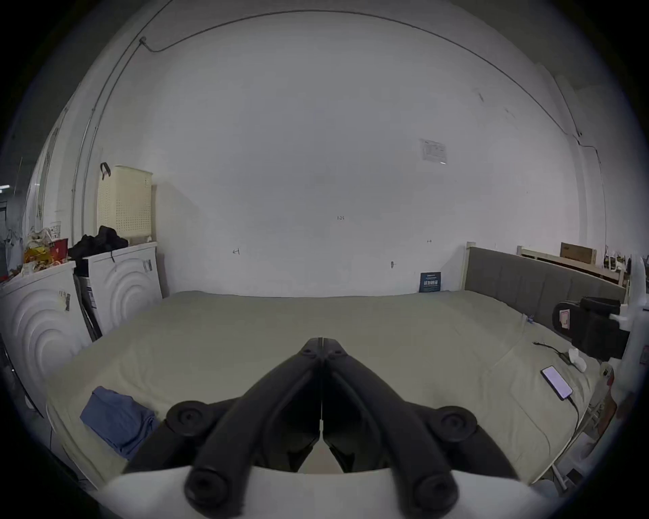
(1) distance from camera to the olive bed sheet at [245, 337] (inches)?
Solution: The depth is 25.4 inches.
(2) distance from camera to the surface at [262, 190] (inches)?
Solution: The depth is 41.6 inches.
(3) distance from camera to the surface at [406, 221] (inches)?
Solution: The depth is 44.3 inches.
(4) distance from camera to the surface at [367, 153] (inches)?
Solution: The depth is 41.2 inches.
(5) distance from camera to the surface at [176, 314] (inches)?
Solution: The depth is 29.3 inches.
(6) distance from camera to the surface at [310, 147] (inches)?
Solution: The depth is 40.4 inches.
